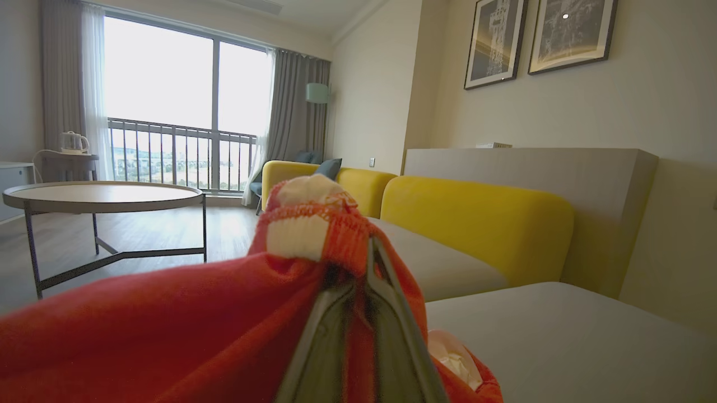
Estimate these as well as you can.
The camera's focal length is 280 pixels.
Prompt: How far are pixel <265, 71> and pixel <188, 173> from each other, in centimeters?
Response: 156.7 centimeters

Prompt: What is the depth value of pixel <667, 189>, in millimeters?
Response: 949 millimeters

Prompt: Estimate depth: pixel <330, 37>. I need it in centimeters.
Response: 345.7 centimeters

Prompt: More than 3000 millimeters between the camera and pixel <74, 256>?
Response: no

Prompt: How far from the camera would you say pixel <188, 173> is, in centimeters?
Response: 325.7 centimeters

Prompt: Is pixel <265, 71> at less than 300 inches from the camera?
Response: yes

